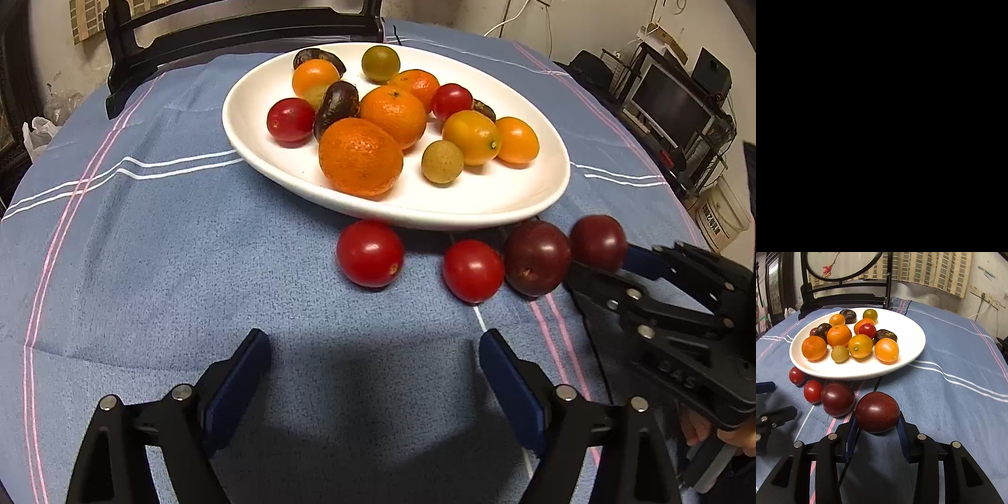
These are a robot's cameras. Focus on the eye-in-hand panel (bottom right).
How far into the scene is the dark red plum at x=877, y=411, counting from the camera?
~9.3 centimetres

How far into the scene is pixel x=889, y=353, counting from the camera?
~16.2 centimetres

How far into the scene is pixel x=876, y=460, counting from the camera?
~10.0 centimetres

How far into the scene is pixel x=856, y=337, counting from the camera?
~16.5 centimetres

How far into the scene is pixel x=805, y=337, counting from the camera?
~21.1 centimetres

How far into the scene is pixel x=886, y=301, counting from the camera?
~30.3 centimetres

